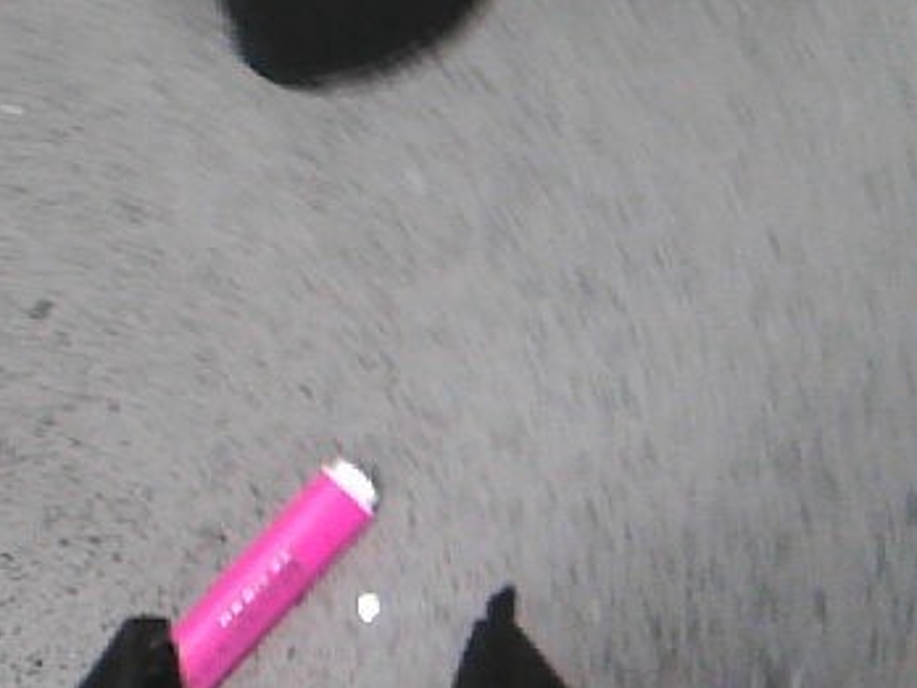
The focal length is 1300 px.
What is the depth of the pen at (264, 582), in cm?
28.5
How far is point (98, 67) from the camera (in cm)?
40.8
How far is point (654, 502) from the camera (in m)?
0.277
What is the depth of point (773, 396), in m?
0.281
